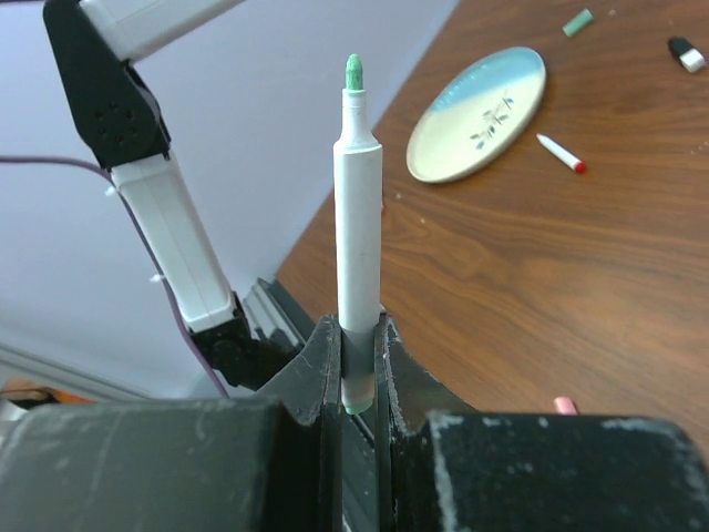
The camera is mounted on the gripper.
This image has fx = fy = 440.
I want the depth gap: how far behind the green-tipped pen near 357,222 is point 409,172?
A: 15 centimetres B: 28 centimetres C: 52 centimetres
C
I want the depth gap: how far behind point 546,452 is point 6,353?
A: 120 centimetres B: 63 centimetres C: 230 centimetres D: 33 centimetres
B
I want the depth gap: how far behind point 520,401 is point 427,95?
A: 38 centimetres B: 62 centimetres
A
